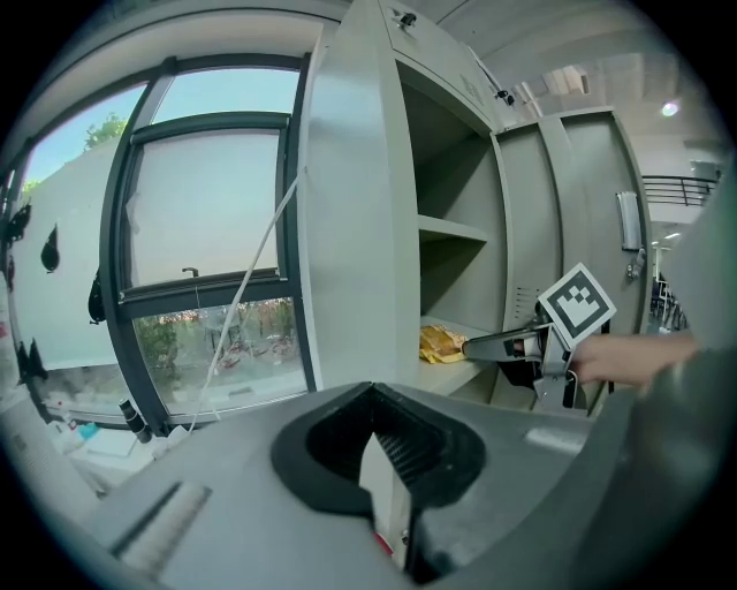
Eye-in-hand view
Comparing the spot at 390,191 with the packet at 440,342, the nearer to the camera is the spot at 390,191.
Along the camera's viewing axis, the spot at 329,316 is 34 cm out.
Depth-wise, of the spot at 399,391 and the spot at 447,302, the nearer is the spot at 399,391.
